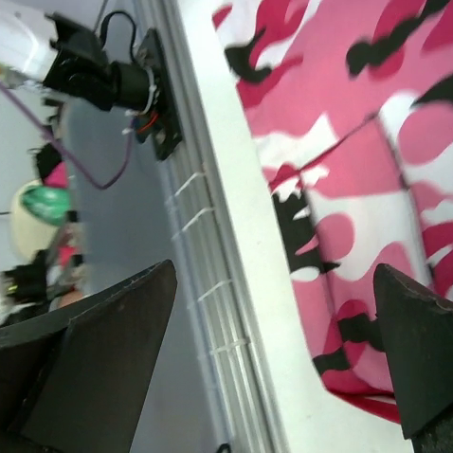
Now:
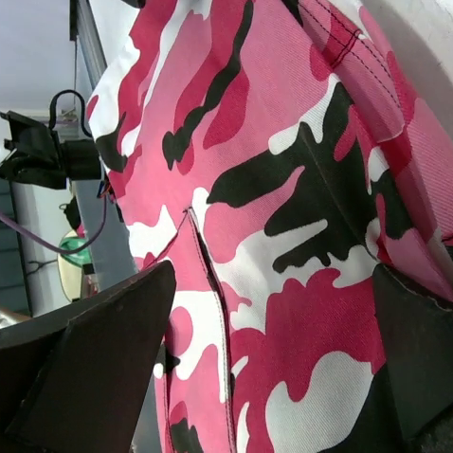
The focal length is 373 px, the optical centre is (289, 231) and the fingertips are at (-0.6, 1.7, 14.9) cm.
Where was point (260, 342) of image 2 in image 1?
out of view
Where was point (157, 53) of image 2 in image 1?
out of view
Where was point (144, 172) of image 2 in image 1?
[299, 83]
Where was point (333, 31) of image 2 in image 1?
out of view
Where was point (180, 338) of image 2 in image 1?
[337, 244]
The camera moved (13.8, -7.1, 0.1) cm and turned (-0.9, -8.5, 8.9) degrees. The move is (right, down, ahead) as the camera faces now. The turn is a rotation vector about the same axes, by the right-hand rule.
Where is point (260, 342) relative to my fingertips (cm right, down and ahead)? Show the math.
Same point in image 1: out of view, so can't triangulate
Depth: about 17.3 cm
Right of the camera = (x - centre x) * depth / focal length = (260 - 289) * 17.3 / 373 = -1.3 cm
Down from the camera = (y - centre y) * depth / focal length = (342 - 231) * 17.3 / 373 = 5.1 cm
From the fingertips = (right, down, depth) - fingertips = (-1.3, 5.1, 17.3) - (-0.6, 1.7, 14.9) = (-0.7, 3.4, 2.4) cm
Between the fingers? no
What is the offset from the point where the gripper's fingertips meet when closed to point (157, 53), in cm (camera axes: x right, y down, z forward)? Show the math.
Same point in image 1: out of view, so can't triangulate
Depth: about 27.5 cm
Right of the camera: about -9.8 cm
Down from the camera: about -13.3 cm
From the fingertips = (right, down, depth) - fingertips = (-9.8, -13.3, 27.5) - (-0.6, 1.7, 14.9) = (-9.2, -15.0, 12.6) cm
Between the fingers? no
